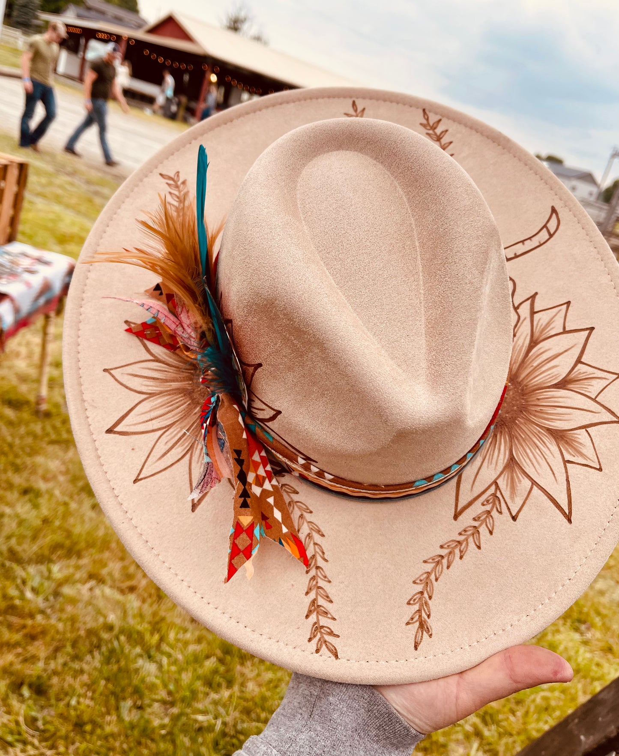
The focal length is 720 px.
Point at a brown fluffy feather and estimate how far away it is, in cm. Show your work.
Position in the image: (174, 253)
Opposite edges: (159, 196), (209, 335)
Size in the image = sqrt((209 - 159)**2 + (335 - 196)**2) = 148 px
Real size ~ 8.1 cm
Distance from the camera = focal length * real size / size in the image = 720 * 8.1 / 148 = 39.4 cm
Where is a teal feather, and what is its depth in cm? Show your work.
Position in the image: (223, 346)
Opposite edges: (200, 144), (223, 391)
Size in the image = sqrt((223 - 200)**2 + (391 - 144)**2) = 248 px
Real size ~ 13.2 cm
Distance from the camera = focal length * real size / size in the image = 720 * 13.2 / 248 = 38.3 cm
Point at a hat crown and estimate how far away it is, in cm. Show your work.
Position in the image: (366, 300)
Opposite edges: (327, 121), (408, 478)
Size in the image = sqrt((408 - 327)**2 + (478 - 121)**2) = 366 px
Real size ~ 18.2 cm
Distance from the camera = focal length * real size / size in the image = 720 * 18.2 / 366 = 35.8 cm
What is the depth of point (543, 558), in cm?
39.1
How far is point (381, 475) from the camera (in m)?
0.368
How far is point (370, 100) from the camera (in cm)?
45.5
